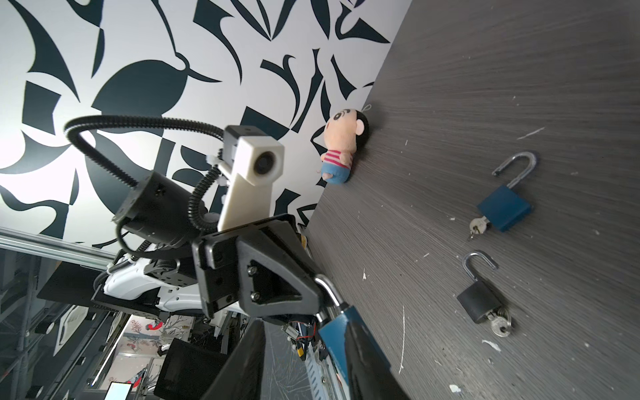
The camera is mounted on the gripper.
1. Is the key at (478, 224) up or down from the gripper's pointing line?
Down
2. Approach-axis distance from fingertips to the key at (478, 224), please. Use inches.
6.2 in
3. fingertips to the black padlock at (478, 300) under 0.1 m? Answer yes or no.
No
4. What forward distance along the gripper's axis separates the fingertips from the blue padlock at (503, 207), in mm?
145 mm
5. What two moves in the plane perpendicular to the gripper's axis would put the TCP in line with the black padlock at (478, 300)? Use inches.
Right: 7.1 in; down: 4.0 in
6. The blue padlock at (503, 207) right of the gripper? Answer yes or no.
Yes
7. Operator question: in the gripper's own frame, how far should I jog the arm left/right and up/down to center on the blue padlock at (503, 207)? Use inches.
Right: 8.3 in; down: 0.9 in
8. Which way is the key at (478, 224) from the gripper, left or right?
Right
